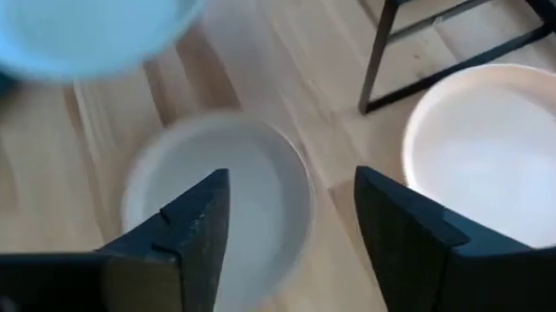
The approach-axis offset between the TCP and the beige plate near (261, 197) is 195 millimeters.
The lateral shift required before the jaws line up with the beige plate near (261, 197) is 11 millimeters to the left.
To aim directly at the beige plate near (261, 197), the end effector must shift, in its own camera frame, down.
